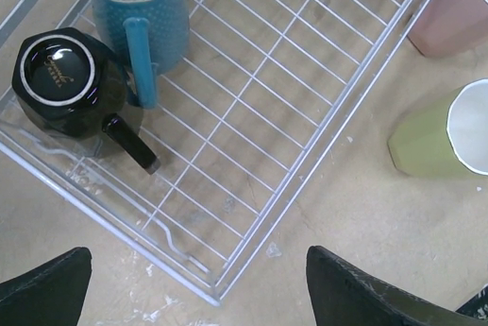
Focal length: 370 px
> On which side should I place a label so it stays clear of the pink cup, right or left?
[A] right
[B] left
B
> From the wrist camera's view, which side of the yellow-green mug faces toward the gripper: right or left?
[A] right
[B] left
B
> If objects in the photo were listed from top to bottom, which of the pink cup or the yellow-green mug would come later?
[A] the pink cup
[B] the yellow-green mug
B
> Turning the picture 90 degrees anticlockwise into portrait, which half would hold the pink cup, the top or bottom?
[A] top
[B] bottom
A
> For a grab at the centre of this view, which way would the grab be too far relative to the yellow-green mug, left or right?
[A] left
[B] right
A
